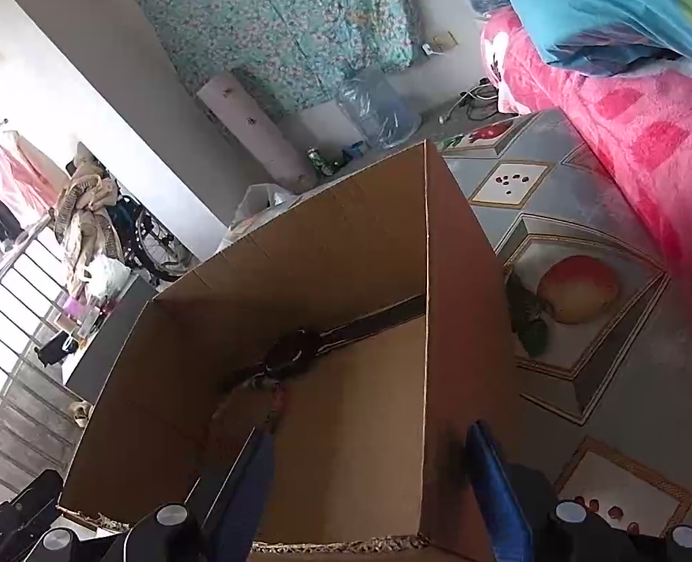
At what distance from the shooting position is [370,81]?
1866 millimetres

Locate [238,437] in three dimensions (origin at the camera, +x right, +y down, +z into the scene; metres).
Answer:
(-0.096, 0.135, 0.340)

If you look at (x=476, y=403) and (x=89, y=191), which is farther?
(x=89, y=191)

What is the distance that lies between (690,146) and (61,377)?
3.00 m

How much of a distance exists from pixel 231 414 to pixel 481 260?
0.883ft

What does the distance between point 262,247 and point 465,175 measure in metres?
0.23

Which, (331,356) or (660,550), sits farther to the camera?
(331,356)

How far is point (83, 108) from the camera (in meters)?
1.56

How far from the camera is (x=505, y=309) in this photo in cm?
25.6

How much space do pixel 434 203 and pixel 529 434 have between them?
13.1 centimetres

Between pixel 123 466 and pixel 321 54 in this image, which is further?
pixel 321 54

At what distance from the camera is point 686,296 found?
19.7cm

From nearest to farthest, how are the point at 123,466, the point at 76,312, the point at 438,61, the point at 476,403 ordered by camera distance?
the point at 476,403 → the point at 123,466 → the point at 76,312 → the point at 438,61

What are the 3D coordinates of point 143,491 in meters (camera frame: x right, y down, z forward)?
(-0.177, 0.173, 0.292)

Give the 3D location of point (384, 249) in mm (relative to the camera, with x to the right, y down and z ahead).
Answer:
(28, -23, 303)

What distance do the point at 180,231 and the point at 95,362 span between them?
0.83 m

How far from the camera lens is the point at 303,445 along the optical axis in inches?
11.37

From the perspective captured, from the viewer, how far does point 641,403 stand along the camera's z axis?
166mm

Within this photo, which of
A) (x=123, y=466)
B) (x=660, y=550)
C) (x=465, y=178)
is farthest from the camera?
(x=465, y=178)

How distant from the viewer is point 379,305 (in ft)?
1.11

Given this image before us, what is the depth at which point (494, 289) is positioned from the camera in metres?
0.24

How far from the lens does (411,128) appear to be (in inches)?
78.44

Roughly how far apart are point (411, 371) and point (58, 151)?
287.5 cm
